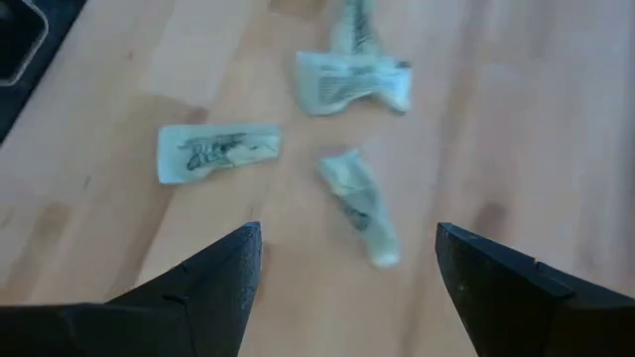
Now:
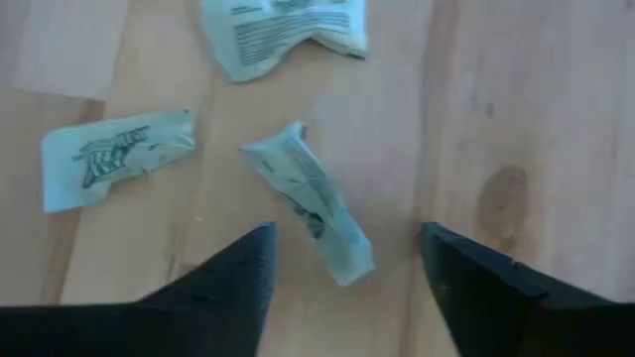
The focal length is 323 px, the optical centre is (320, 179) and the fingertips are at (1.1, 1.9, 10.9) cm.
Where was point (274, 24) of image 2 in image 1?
[347, 81]
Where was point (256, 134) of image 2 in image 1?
[322, 153]
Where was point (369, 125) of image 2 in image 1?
[402, 159]
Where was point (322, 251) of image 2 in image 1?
[363, 240]
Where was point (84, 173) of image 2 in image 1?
[188, 159]
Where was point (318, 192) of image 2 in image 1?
[366, 198]
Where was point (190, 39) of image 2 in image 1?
[279, 79]
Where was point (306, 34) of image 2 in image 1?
[368, 91]
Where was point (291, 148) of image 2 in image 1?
[354, 165]
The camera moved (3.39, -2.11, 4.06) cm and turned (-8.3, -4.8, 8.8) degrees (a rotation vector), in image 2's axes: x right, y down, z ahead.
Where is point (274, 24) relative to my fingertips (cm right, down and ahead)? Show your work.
Match in image 1: (347, 81)
Lens distortion: small
Without the rotation = (347, 81) rotated by (8.3, 4.8, -8.8) degrees = (357, 21)
Disparity in x = 357 − 274 = 83 px
Pixels from centre = 357 − 320 = 37 px
Depth = (focal length × move right − pixels from centre × move ahead) / disparity = (323 × 3.39 − 37 × 4.06) / 83 = (1094.97 − 150.22) / 83 = 944.75 / 83 = 11.4 cm
Right of the camera = (x − centre x) × depth / focal length = (274 − 320) × 11.4 / 323 = -1.6 cm
Down from the camera = (y − centre y) × depth / focal length = (24 − 179) × 11.4 / 323 = -5.5 cm
Offset = (right, down, depth) − fingertips = (-1.6, -5.5, 11.4) − (1.1, 1.9, 10.9) = (-2.7, -7.4, 0.5) cm
Is that point where the fingertips would close? no
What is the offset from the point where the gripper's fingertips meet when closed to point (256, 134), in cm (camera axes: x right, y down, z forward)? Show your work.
Match in image 1: (322, 153)
Lens distortion: small
Without the rotation = (322, 153) rotated by (8.3, 4.8, -8.8) degrees = (342, 103)
Disparity in x = 342 − 256 = 86 px
Pixels from centre = 342 − 320 = 22 px
Depth = (focal length × move right − pixels from centre × move ahead) / disparity = (323 × 3.39 − 22 × 4.06) / 86 = (1094.97 − 89.32) / 86 = 1005.65 / 86 = 11.7 cm
Right of the camera = (x − centre x) × depth / focal length = (256 − 320) × 11.7 / 323 = -2.3 cm
Down from the camera = (y − centre y) × depth / focal length = (134 − 179) × 11.7 / 323 = -1.6 cm
Offset = (right, down, depth) − fingertips = (-2.3, -1.6, 11.7) − (1.1, 1.9, 10.9) = (-3.4, -3.5, 0.8) cm
Is that point where the fingertips would close? no
